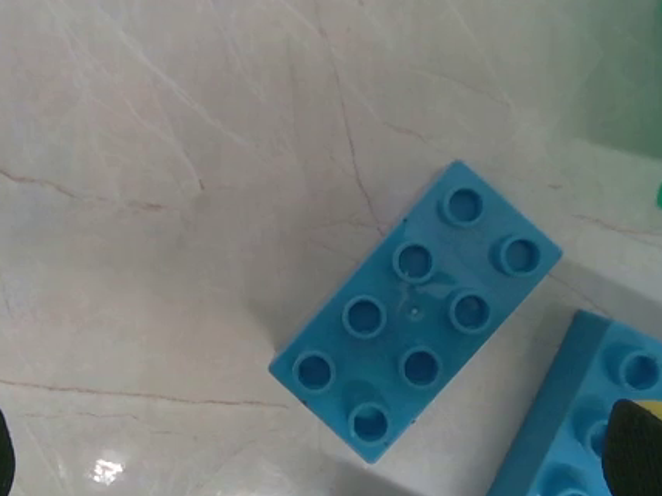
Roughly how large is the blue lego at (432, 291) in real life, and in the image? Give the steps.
Real span ~ 6.2 cm
Opposite edges: (319, 417), (510, 206)
Span in the image = sqrt((510 - 319)**2 + (417 - 206)**2) = 285 px
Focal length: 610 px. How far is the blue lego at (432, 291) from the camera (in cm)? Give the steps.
Depth = focal length * real span / span in the image = 610 * 6.2 / 285 = 13.3 cm
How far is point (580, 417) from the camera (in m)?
0.131
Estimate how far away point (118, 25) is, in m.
0.159
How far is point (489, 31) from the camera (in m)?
0.154
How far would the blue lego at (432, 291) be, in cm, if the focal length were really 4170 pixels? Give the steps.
Depth = focal length * real span / span in the image = 4170 * 6.2 / 285 = 90.7 cm
